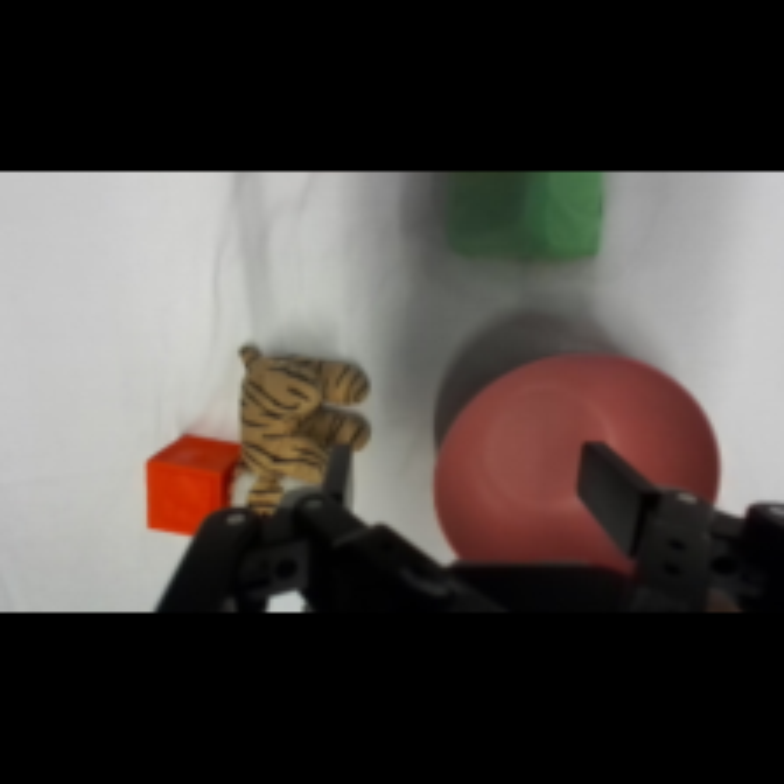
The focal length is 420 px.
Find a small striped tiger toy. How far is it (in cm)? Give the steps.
Location: (288, 425)
Edge pixels: (244, 430), (370, 433)
Span in pixels = sqrt((370 - 244)^2 + (433 - 430)^2) = 126 px
Actual span ≈ 9.2 cm
Depth = focal length * actual span / span in pixels = 420 * 9.2 / 126 = 30.7 cm
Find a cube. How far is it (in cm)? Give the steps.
Location: (190, 481)
Edge pixels: (148, 486), (229, 486)
Span in pixels = 229 - 148 = 81 px
Actual span ≈ 5.9 cm
Depth = focal length * actual span / span in pixels = 420 * 5.9 / 81 = 30.6 cm
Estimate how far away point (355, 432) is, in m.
0.320
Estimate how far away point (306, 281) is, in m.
0.312
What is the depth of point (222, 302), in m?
0.321
